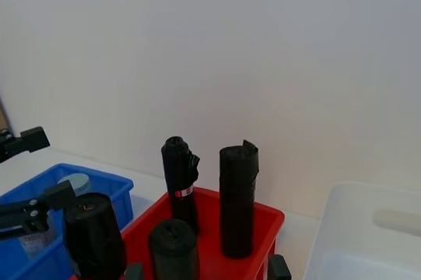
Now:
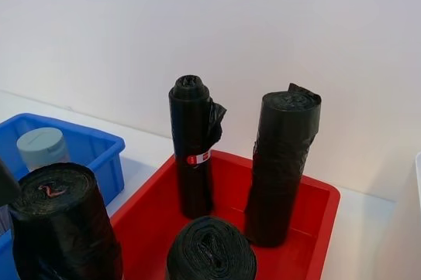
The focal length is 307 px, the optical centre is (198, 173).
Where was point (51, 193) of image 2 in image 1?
[86, 208]
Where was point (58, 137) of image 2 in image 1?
[85, 180]
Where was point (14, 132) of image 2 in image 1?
[53, 178]
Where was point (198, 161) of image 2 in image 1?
[183, 194]
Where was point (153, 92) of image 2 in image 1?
[157, 145]
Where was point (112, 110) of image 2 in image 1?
[125, 159]
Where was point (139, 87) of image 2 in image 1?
[146, 141]
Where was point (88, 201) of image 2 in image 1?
[106, 212]
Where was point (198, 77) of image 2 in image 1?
[180, 137]
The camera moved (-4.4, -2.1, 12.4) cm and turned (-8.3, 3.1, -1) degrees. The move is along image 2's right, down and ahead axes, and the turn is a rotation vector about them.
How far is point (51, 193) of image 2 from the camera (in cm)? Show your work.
Match in image 1: (86, 208)
Lens distortion: small
Corrected for the turn = (86, 208) rotated by (8.3, -3.1, 1) degrees = (67, 162)
Parallax in y = 162 - 193 = -31 px
Pixels from centre = 162 - 173 = -11 px
Depth = (focal length * move down - pixels from centre * move ahead) / parallax = (307 * (-2.1) - (-11) * 12.4) / (-31) = (-644.7 - (-136.4)) / (-31) = -508.3 / (-31) = 16.4 cm
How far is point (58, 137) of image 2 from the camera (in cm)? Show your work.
Match in image 1: (85, 180)
Lens distortion: small
Corrected for the turn = (85, 180) rotated by (8.3, -3.1, 1) degrees = (65, 133)
Parallax in x = 65 - 58 = 7 px, too small to triangulate
Estimated depth: about 34.9 cm
